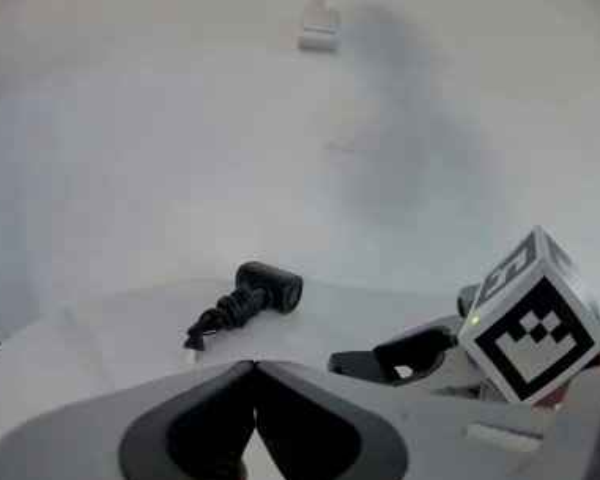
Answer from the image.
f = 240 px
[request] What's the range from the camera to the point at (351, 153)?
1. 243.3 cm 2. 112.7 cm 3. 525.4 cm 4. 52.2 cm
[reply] 4.
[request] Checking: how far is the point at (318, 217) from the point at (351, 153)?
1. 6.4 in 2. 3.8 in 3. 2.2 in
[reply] 1.
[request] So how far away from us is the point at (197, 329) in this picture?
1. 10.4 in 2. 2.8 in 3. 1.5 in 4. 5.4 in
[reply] 1.
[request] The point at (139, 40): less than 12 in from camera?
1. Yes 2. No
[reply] 2.
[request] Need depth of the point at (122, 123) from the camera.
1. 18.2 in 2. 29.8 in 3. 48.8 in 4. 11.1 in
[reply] 1.
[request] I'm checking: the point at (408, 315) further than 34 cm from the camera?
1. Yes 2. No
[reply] 1.
